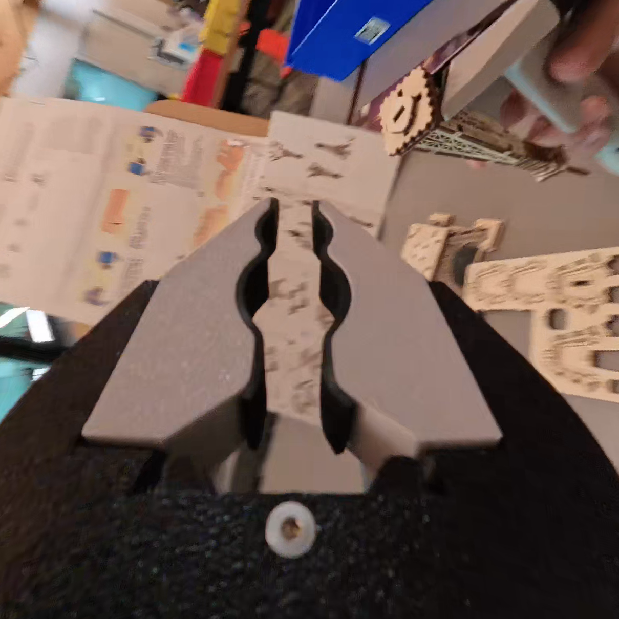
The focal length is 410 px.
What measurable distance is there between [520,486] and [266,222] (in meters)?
0.085

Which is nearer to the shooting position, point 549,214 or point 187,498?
point 187,498

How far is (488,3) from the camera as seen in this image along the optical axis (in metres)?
0.386

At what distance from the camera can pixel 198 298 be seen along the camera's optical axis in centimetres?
9.1

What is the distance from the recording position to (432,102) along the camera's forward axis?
145mm

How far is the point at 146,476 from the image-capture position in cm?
6.4

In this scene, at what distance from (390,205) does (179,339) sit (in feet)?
1.407

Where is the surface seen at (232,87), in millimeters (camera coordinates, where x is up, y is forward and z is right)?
(1038, 1766, -363)

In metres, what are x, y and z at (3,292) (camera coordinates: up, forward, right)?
(0.026, 0.524, -0.399)

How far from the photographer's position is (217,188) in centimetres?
51.8

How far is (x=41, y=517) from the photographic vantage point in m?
0.058

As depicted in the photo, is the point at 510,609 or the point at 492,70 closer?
the point at 510,609

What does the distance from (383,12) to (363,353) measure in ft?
1.911

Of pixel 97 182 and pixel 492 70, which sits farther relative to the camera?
pixel 97 182

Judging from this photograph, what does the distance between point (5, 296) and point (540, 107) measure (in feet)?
2.009

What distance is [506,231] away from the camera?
33.1cm

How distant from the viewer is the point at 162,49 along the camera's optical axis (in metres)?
2.806
